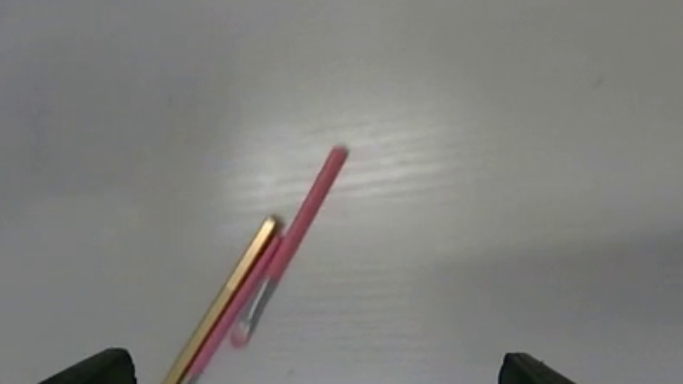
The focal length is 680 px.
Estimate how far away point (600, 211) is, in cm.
26.1
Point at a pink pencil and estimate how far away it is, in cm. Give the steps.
Position in the image: (249, 317)
Endpoints: (233, 345), (341, 146)
Size in pixels = sqrt((341 - 233)**2 + (345 - 146)**2) = 226 px
Actual size ~ 10.5 cm
Depth = focal length * actual size / size in pixels = 680 * 10.5 / 226 = 31.6 cm
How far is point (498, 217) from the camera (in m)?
0.27
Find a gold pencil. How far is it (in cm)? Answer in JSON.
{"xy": [268, 227], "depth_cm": 30.1}
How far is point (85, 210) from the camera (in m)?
0.33
